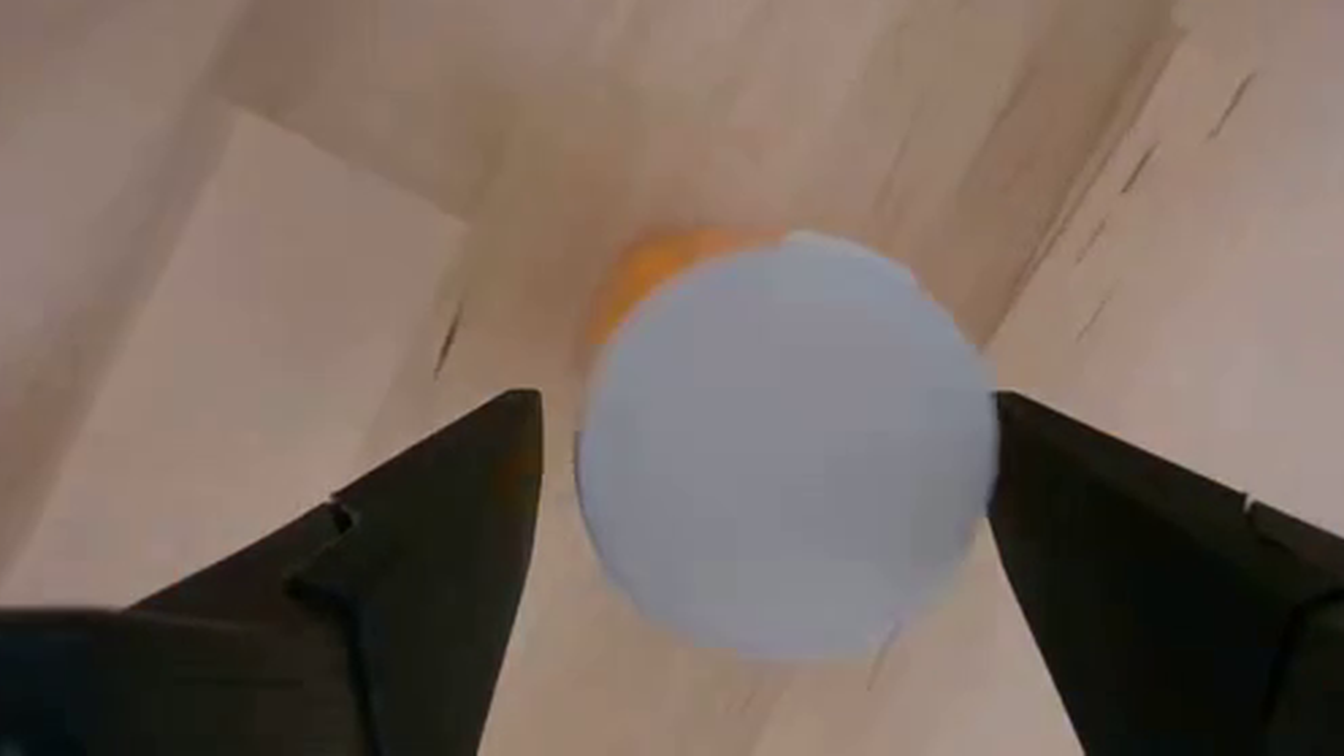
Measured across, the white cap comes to 4.2 cm.
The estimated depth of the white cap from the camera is 8.5 cm.
